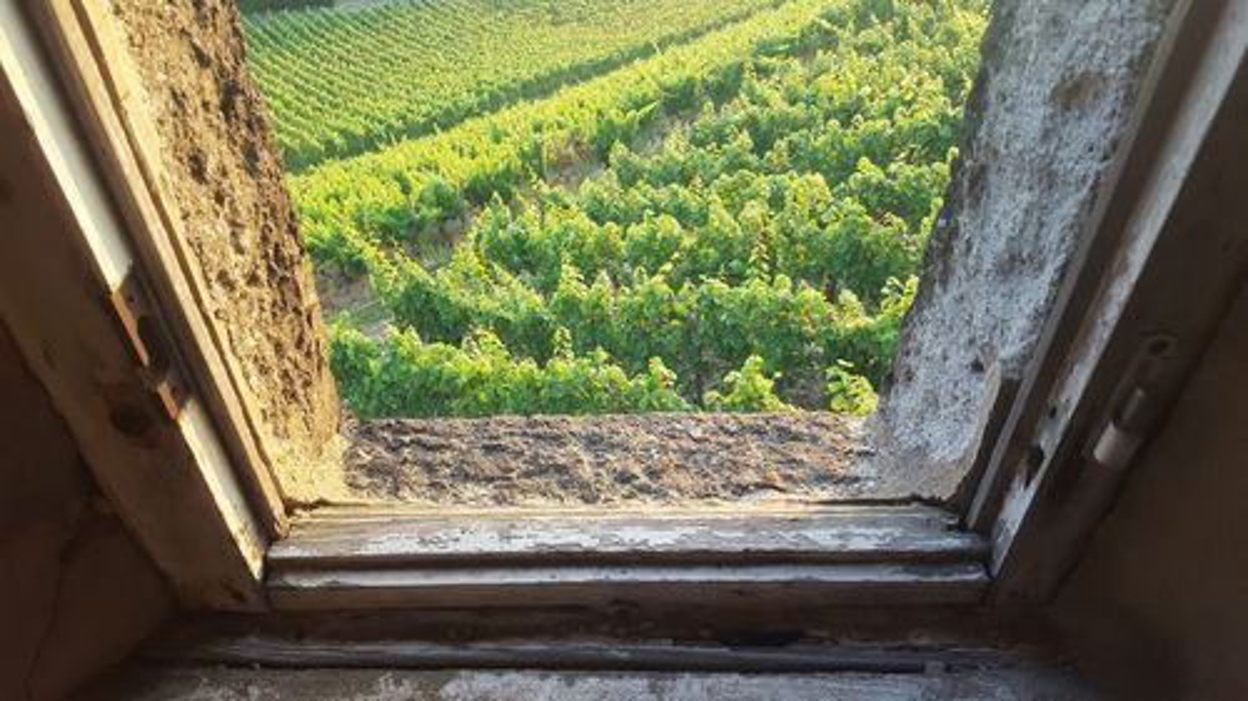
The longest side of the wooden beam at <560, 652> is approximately 0.75 meters.
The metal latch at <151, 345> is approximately 0.03 meters in width.
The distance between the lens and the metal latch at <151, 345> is 1.25 meters.
